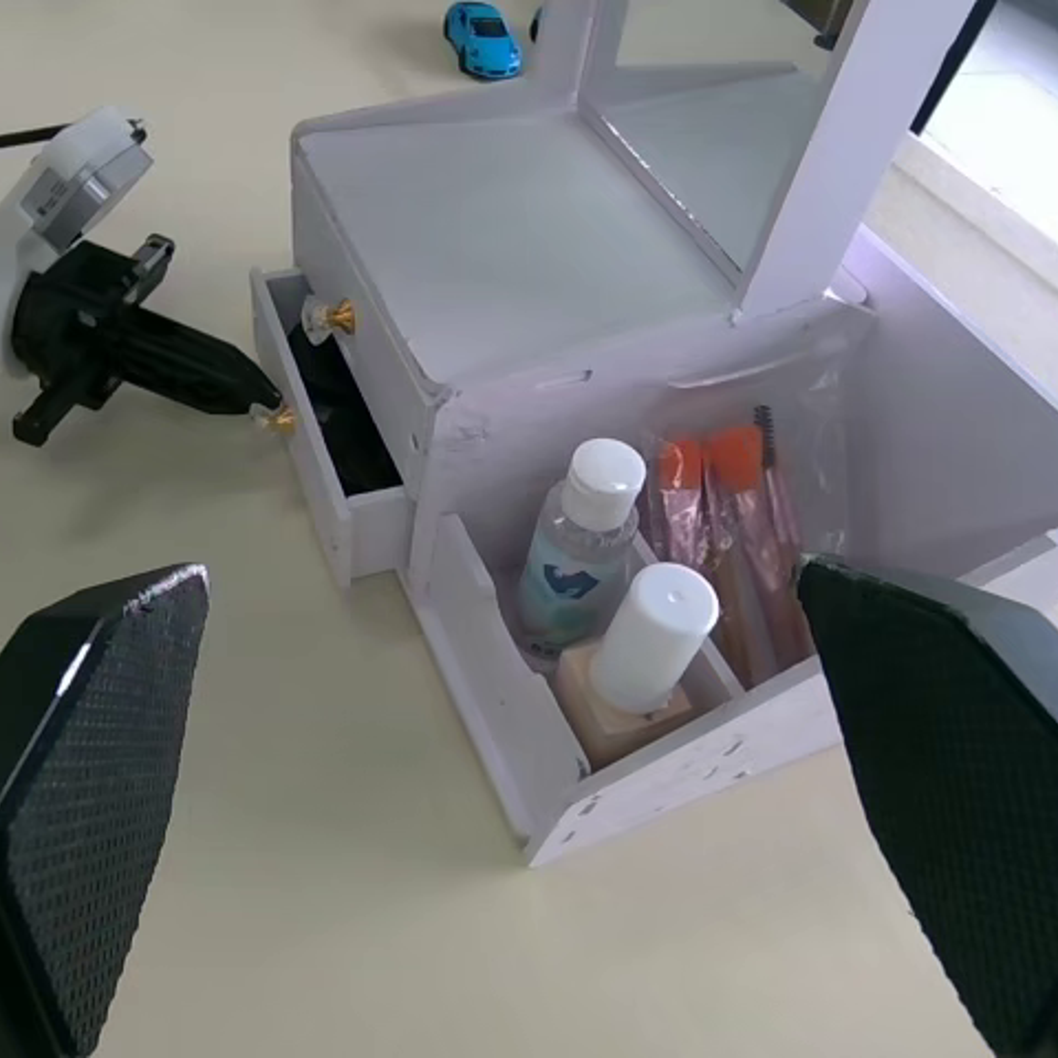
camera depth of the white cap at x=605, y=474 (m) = 0.284
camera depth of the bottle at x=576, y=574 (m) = 0.305
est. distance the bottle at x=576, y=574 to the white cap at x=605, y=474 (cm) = 4.0
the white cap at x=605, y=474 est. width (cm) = 2.4
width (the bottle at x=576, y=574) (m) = 0.034
